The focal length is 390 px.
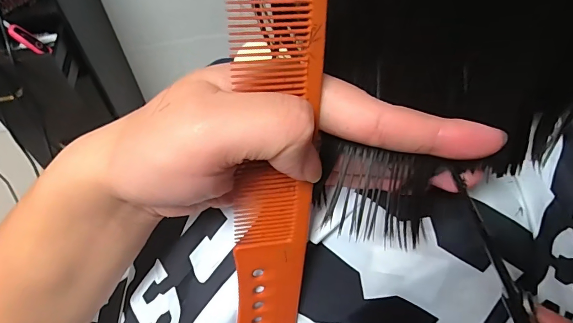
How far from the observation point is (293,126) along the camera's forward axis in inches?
4.77

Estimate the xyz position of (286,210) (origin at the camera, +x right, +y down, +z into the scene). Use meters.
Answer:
(0.000, 0.021, 0.167)

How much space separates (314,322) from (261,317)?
3.1 cm

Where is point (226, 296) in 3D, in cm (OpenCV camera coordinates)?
(-3.1, 7.0, 19.7)

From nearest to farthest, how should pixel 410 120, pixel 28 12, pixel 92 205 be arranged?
1. pixel 410 120
2. pixel 92 205
3. pixel 28 12

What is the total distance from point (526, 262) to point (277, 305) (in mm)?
122

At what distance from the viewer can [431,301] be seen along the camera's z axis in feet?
0.648

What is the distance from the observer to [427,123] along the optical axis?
0.467ft

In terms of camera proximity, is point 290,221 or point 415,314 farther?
point 415,314

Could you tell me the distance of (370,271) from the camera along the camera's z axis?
0.629 feet

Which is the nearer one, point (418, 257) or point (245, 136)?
point (245, 136)

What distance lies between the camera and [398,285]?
0.633 feet

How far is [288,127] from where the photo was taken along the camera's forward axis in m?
0.121

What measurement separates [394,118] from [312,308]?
0.374 ft

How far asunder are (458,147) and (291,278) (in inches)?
3.75

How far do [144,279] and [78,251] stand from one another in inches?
2.72

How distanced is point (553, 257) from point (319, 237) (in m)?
0.114

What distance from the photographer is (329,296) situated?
200 millimetres

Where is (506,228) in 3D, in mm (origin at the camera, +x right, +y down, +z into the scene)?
(105, 32, 192)

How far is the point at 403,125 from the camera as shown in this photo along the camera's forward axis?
142 millimetres

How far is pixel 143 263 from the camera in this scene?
0.246 m

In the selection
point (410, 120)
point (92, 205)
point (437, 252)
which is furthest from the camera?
point (437, 252)
